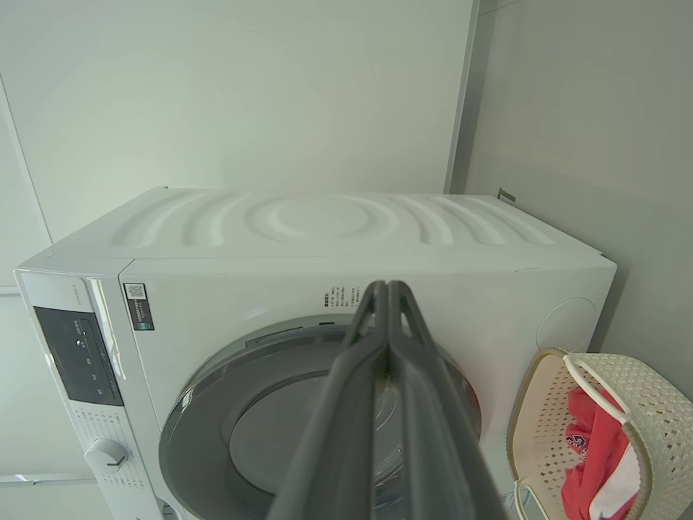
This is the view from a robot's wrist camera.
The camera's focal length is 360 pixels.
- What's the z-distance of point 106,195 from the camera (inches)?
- Close to 29.2in.
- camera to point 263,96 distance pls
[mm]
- That's 725mm.
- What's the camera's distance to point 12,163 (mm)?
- 713mm from the camera.
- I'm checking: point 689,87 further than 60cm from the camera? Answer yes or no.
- No.
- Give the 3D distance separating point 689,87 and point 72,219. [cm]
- 102.2cm or so.
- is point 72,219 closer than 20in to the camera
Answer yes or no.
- No.
